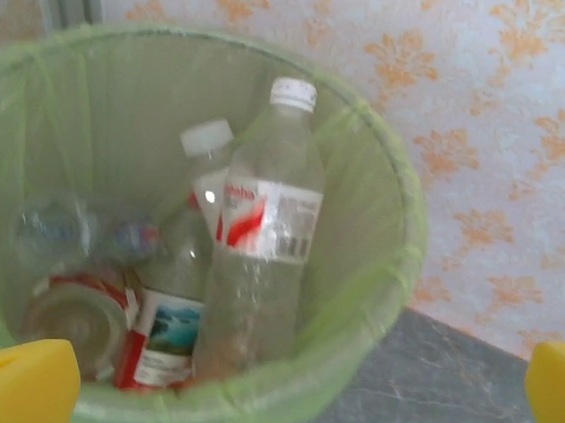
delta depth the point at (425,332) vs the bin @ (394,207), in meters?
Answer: Around 0.262 metres.
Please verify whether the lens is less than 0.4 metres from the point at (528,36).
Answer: Yep.
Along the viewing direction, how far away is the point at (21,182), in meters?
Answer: Around 0.294 metres.
